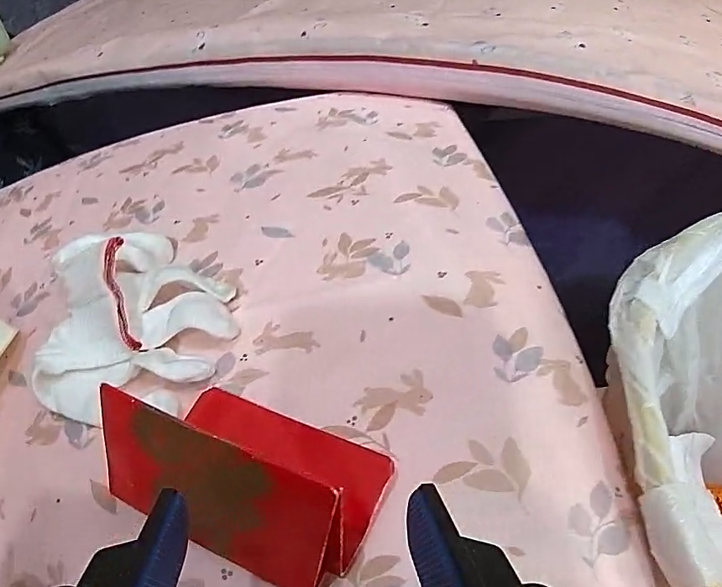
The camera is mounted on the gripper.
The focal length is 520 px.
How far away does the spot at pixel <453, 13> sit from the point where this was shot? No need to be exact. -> 41 cm
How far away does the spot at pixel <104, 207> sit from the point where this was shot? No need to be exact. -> 33 cm
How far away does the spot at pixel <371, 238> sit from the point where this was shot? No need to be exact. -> 27 cm
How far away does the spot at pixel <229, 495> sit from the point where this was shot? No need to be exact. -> 14 cm
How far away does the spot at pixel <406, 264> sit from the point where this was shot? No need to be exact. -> 25 cm
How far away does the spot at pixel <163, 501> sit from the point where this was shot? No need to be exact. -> 10 cm
